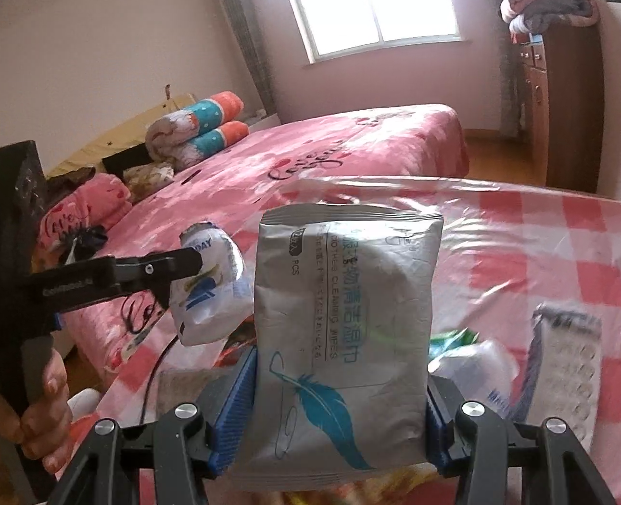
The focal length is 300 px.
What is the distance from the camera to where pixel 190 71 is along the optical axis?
224.5 cm

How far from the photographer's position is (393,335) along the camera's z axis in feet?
0.306

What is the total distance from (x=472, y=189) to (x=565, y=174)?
126.7 cm

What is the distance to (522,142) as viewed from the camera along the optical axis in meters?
1.756

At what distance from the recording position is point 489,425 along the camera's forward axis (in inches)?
2.32

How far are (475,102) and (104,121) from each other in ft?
9.610

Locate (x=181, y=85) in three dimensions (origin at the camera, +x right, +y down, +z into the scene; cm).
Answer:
(-119.2, -152.8, 221.2)

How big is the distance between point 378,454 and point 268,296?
0.074 m

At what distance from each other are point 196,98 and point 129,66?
29.85 inches

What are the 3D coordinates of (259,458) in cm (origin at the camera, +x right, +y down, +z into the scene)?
(-1.9, 6.9, 8.2)

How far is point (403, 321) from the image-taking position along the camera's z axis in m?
0.095

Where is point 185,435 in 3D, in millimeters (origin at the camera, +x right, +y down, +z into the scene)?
(-35, 48, 63)

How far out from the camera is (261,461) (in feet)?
0.268

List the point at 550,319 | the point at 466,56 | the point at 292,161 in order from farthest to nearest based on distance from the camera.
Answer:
the point at 466,56, the point at 292,161, the point at 550,319

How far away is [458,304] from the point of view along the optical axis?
0.225 metres

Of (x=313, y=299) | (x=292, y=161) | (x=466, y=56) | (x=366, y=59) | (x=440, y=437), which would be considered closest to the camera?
(x=440, y=437)

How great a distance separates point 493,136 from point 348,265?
253.4 centimetres

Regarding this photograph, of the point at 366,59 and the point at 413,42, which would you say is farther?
the point at 366,59

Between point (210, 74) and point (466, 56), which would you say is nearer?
point (466, 56)

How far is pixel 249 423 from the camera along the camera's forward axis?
0.293ft

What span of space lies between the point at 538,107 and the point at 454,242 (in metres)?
1.570

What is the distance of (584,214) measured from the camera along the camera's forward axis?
0.765 feet

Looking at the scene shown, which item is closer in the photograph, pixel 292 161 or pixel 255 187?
pixel 255 187
